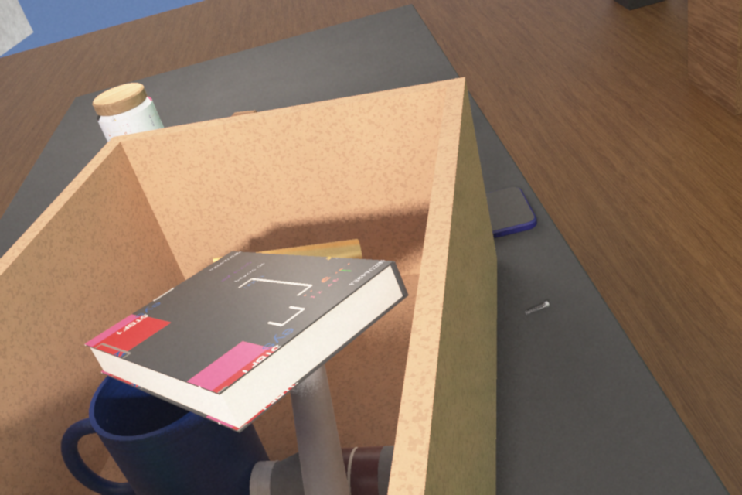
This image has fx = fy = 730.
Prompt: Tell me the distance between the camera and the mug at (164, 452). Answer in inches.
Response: The mug at (164, 452) lies at roughly 16.2 in from the camera.

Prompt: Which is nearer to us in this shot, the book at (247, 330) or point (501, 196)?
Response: Between the book at (247, 330) and point (501, 196), the one more in the foreground is the book at (247, 330).

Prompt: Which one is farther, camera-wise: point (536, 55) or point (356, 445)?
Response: Of point (536, 55) and point (356, 445), the camera is farther from point (536, 55).

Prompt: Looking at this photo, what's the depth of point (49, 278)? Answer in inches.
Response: As far as I can tell, point (49, 278) is 19.9 in from the camera.

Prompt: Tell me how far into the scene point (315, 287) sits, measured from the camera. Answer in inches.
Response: Along the camera's viewing axis, point (315, 287) is 15.5 in out.

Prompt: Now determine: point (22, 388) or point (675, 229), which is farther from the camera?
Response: Of point (22, 388) and point (675, 229), the one with the larger depth is point (675, 229).

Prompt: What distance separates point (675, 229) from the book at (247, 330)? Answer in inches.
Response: The distance separating point (675, 229) and the book at (247, 330) is roughly 59.1 in.

